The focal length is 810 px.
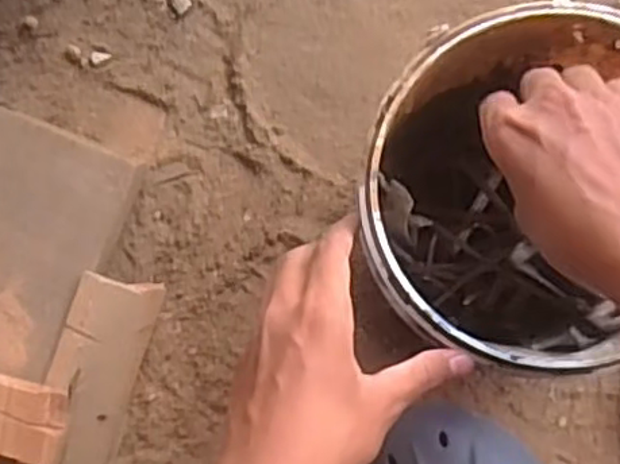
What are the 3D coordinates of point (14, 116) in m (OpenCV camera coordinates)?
(-0.196, -0.076, 0.518)

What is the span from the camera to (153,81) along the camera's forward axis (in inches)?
23.83

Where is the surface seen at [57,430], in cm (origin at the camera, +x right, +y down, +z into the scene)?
(-15.9, 12.4, 49.4)

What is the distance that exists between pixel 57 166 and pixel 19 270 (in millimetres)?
73

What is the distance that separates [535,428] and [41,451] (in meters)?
0.336

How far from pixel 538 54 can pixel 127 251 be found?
31.6 centimetres

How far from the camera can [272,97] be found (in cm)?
59.8

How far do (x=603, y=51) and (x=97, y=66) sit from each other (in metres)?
0.357

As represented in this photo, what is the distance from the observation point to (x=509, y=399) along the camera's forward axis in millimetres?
582

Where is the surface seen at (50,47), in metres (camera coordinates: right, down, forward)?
(-0.203, -0.143, 0.614)

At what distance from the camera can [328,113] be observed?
0.599 metres

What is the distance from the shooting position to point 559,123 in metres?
0.361

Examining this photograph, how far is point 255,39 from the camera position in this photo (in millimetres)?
601

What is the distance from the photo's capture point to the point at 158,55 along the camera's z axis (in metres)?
0.606

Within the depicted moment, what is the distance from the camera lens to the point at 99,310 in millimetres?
518

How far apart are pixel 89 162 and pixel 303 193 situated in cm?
15.7

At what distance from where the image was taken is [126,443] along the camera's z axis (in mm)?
592
